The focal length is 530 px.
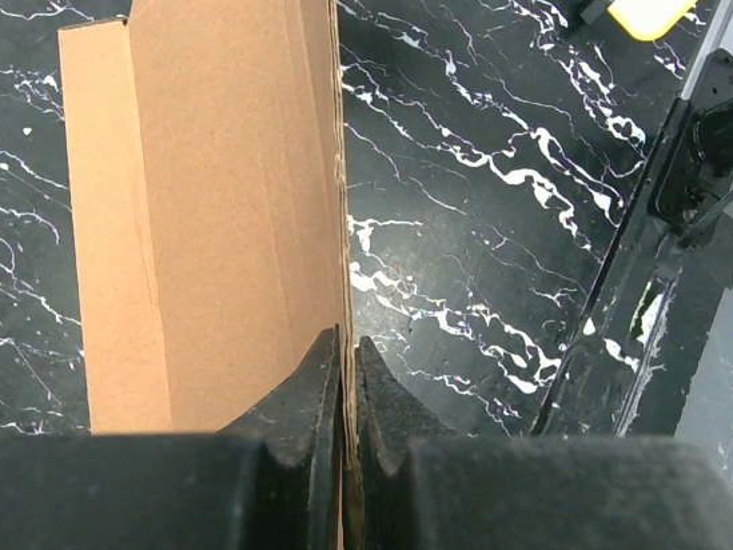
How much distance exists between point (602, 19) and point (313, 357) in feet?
1.651

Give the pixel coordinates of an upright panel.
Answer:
[231,171]

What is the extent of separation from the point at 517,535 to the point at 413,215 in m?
0.375

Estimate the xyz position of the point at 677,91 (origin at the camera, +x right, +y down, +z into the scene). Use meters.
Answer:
(0.298, -0.176, 0.505)

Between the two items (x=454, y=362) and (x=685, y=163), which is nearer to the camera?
(x=454, y=362)

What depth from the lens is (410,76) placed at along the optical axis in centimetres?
41.7

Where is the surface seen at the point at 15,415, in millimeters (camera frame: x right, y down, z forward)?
(-209, 84, 302)

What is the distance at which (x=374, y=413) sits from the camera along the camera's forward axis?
0.088 m

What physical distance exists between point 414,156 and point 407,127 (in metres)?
0.024

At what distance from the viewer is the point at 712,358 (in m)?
0.474

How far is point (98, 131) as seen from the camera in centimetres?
33.1

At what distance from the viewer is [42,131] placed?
0.328 metres

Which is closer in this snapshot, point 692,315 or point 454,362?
point 454,362

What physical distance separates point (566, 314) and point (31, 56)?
0.431 metres

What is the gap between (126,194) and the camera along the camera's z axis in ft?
1.074

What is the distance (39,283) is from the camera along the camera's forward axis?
1.036 ft

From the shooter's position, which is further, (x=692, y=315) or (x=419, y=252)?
(x=692, y=315)

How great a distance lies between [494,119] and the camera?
436mm
